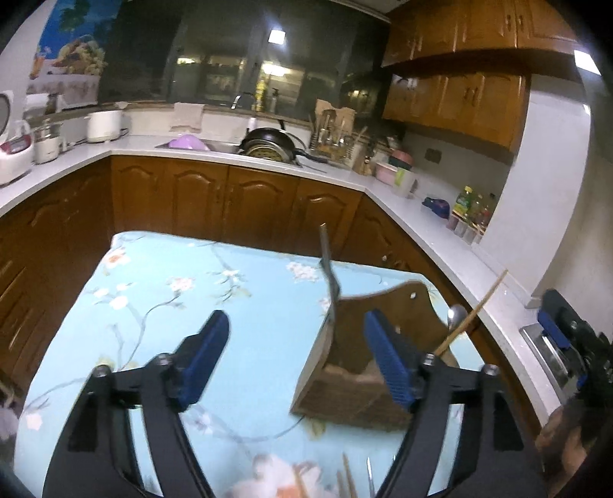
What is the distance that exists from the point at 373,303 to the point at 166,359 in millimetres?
187

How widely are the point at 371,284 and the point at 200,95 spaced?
1758mm

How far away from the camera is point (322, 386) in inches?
7.41

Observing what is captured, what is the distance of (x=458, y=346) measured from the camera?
15.00 inches

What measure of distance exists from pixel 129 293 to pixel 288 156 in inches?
42.10

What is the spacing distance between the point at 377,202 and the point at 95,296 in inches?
43.25

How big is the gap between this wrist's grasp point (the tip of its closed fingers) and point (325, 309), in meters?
0.29

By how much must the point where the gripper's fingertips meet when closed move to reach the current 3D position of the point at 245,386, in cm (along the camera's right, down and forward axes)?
(-6.1, 13.1, 12.3)

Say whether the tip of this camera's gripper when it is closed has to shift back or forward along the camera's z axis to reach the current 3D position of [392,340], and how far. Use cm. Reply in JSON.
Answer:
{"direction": "back", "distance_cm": 4.5}

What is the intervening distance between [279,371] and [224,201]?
103.2 centimetres

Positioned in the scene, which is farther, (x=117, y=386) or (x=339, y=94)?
(x=339, y=94)

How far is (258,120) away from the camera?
1391mm

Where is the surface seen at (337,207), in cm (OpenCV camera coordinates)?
(23.0, -24.0, 125.3)

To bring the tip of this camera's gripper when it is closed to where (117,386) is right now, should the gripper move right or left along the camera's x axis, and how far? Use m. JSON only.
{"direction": "left", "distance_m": 0.062}

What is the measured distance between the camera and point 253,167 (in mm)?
1086

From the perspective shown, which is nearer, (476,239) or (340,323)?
(340,323)

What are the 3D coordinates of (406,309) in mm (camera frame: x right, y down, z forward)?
(108, 56, 208)

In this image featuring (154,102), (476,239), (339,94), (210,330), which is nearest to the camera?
(210,330)

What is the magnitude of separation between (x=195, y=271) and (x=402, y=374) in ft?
1.33

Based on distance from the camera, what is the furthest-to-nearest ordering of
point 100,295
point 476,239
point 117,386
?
point 476,239 > point 100,295 > point 117,386

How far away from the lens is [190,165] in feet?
3.40

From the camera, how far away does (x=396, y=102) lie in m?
1.35

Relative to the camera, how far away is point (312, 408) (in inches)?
8.50

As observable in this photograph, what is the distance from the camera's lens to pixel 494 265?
67.4cm

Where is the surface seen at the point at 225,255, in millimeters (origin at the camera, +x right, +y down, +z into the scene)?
(-143, 7, 470)

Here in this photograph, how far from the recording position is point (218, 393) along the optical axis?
0.766ft

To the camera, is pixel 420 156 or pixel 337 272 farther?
pixel 420 156
